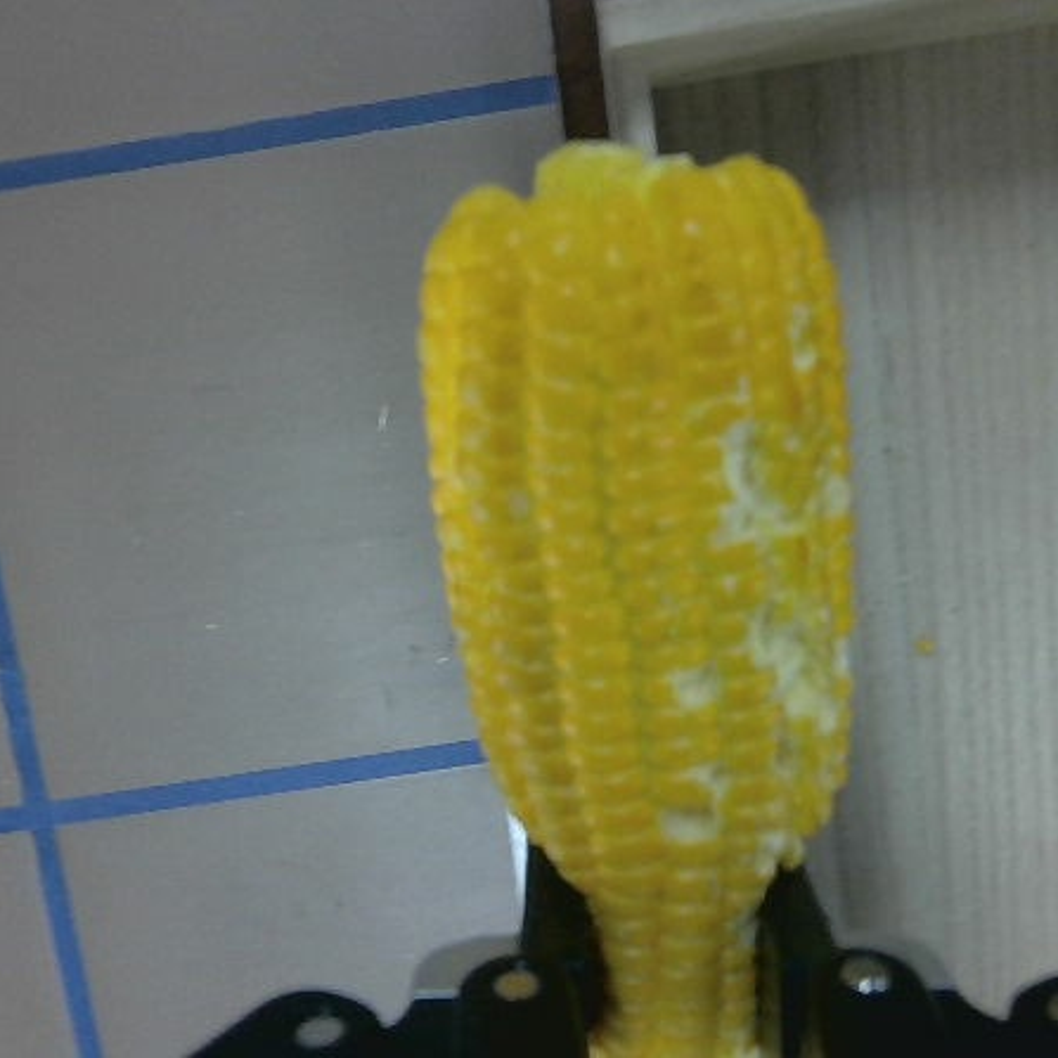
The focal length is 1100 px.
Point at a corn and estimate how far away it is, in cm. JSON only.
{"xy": [630, 353], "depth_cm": 11.4}
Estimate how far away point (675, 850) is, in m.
0.125
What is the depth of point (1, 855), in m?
0.434
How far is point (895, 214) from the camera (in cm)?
31.3
